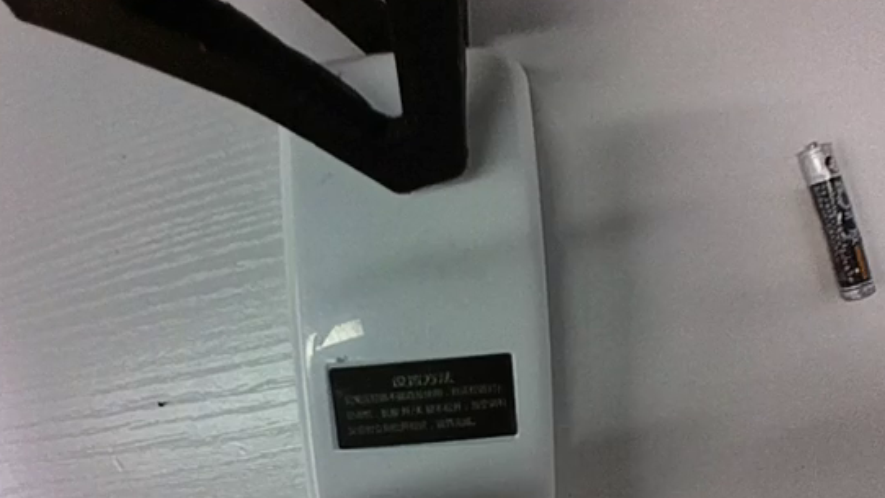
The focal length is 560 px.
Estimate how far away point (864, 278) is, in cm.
11.7
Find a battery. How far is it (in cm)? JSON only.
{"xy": [825, 180], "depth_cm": 11.8}
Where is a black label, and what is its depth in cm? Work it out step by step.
Position in the image: (436, 400)
Endpoints: (335, 409), (512, 394)
Size in pixels = √((512 − 335)² + (409 − 394)²) = 178 px
Actual size ≈ 3.6 cm
Depth = focal length × actual size / size in pixels = 560 × 3.6 / 178 = 11.3 cm
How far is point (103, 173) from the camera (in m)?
0.133
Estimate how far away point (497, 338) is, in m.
0.111
